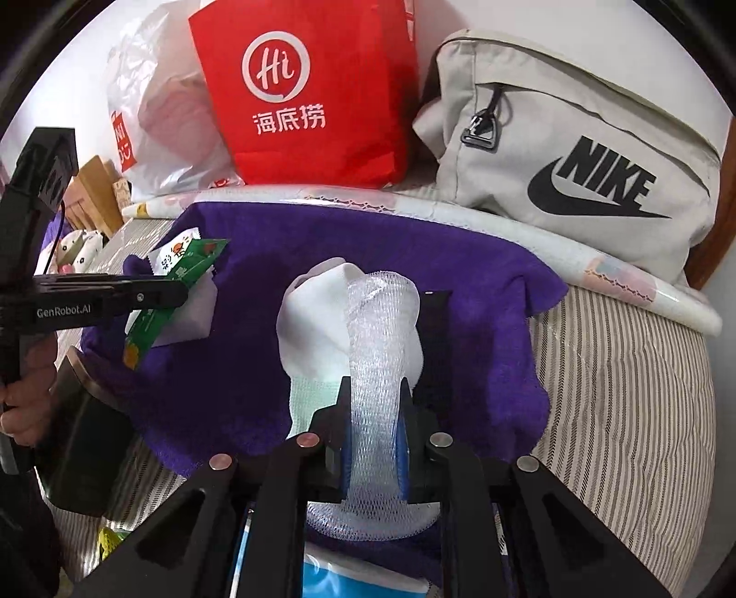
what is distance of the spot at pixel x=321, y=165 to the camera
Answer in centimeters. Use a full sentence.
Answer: Relative to the camera, the spot at pixel x=321, y=165 sits at a depth of 28.1 cm.
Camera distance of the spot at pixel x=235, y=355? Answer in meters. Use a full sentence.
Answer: The z-distance from the camera to the spot at pixel x=235, y=355 is 0.185 m.
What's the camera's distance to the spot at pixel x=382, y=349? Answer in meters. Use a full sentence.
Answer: The spot at pixel x=382, y=349 sits 0.114 m from the camera.
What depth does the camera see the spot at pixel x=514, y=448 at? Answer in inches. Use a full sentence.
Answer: The spot at pixel x=514, y=448 lies at roughly 4.4 in from the camera.
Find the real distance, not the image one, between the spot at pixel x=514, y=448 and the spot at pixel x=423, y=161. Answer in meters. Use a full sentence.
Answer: Measured in 3D, the distance from the spot at pixel x=514, y=448 to the spot at pixel x=423, y=161 is 0.302 m.
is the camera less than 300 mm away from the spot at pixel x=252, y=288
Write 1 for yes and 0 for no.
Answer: 1
